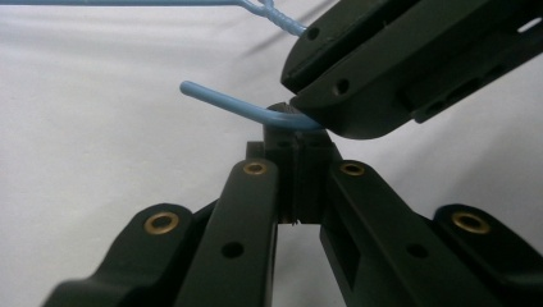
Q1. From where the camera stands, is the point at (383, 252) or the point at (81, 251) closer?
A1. point at (383, 252)

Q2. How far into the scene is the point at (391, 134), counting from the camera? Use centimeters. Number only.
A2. 14.8

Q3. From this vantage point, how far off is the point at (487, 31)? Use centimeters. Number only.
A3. 4.3

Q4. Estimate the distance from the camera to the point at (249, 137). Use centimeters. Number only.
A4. 13.3

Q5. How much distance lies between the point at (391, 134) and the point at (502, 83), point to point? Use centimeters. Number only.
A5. 10.7

